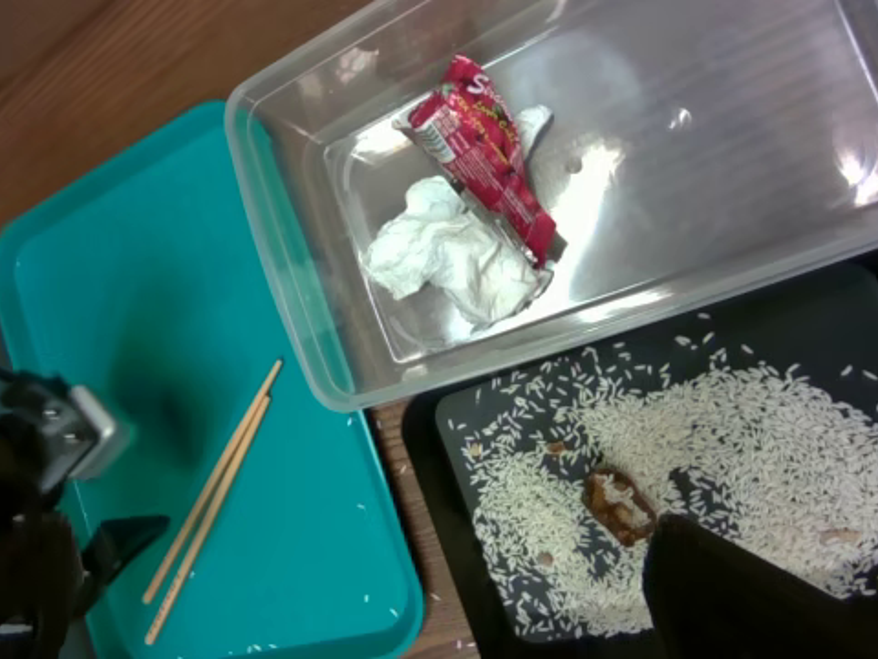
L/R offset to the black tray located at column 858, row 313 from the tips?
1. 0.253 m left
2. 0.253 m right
2. 0.253 m right
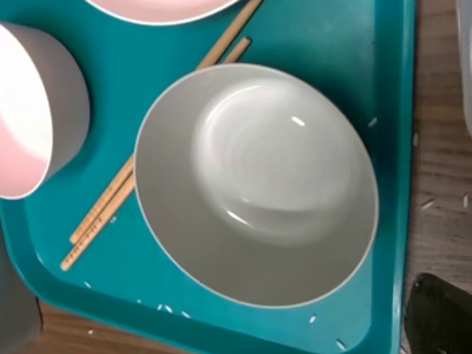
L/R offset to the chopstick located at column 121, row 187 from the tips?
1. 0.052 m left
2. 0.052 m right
1. 0.052 m left
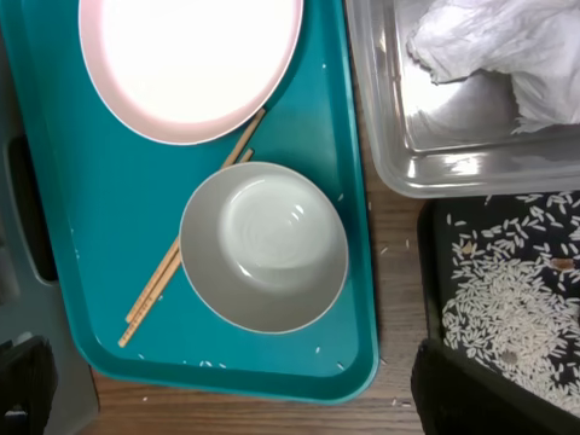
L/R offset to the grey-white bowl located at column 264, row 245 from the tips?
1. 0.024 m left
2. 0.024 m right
2. 0.024 m right
